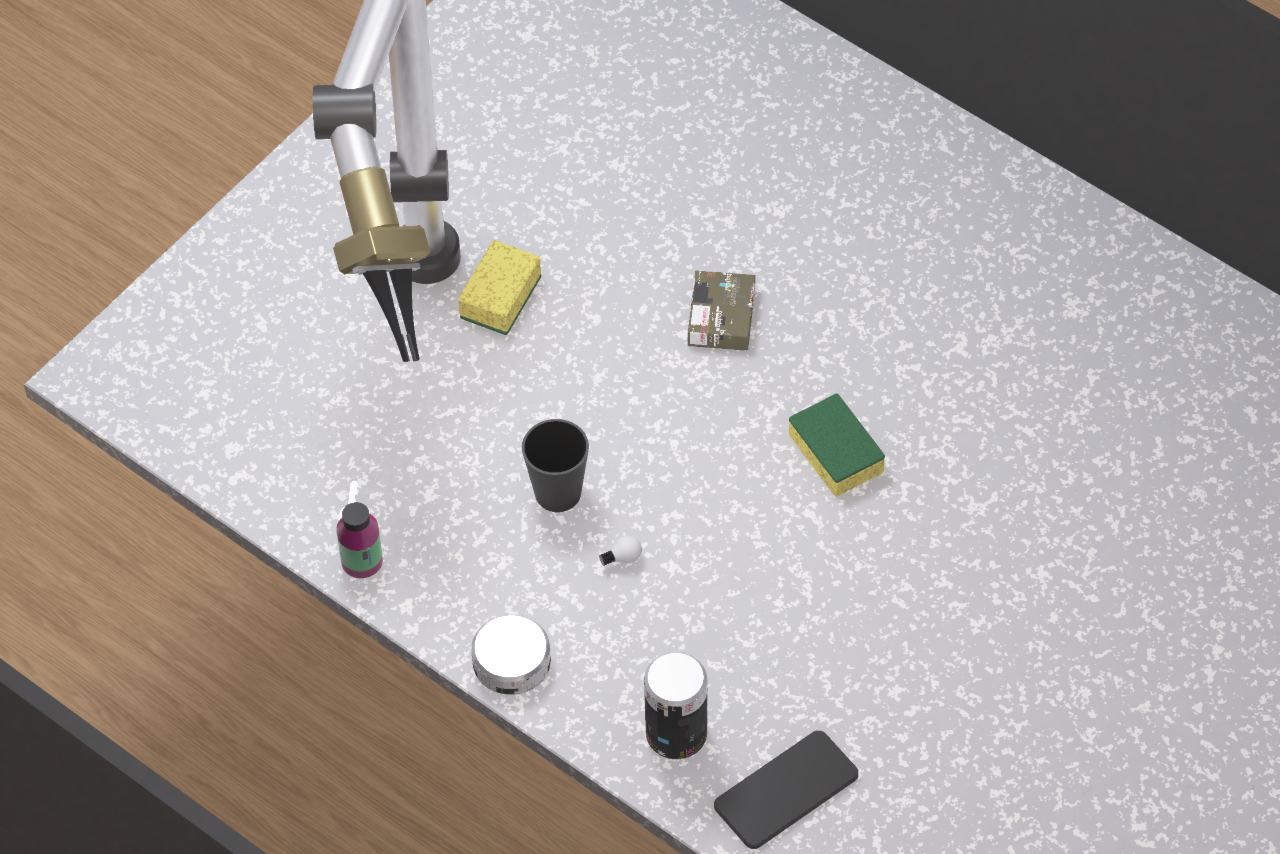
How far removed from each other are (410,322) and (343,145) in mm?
200

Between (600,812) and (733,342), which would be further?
(600,812)

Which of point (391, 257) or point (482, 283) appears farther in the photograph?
point (482, 283)

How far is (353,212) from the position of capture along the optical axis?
13.252 feet

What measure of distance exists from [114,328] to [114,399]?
0.100 metres

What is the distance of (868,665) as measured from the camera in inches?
163.06

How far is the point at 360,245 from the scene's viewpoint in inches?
157.94

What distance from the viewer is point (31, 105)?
18.120ft

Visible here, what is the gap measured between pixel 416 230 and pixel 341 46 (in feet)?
5.159

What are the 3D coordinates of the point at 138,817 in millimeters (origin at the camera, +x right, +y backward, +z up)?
(-512, -3901, -398)

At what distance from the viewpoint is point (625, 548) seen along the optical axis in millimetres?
4195

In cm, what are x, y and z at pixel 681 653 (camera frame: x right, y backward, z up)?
(4.4, -401.3, -23.8)

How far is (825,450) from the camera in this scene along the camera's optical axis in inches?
167.62

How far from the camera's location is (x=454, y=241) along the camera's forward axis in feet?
14.524

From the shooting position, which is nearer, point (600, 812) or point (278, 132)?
point (600, 812)

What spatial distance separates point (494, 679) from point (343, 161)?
1.893 feet

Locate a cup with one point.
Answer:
[556,463]

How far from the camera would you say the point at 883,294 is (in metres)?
4.418
